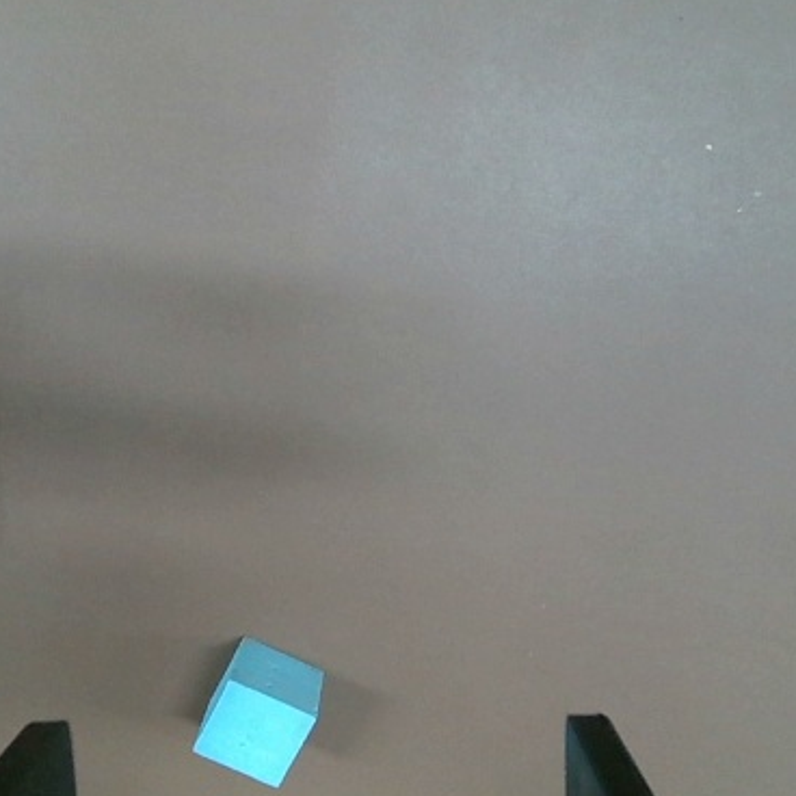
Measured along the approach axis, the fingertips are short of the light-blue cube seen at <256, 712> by 34.7 centimetres.
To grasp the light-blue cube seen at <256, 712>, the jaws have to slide left.
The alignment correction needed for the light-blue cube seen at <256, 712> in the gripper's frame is 6.2 centimetres left and 16.4 centimetres down.
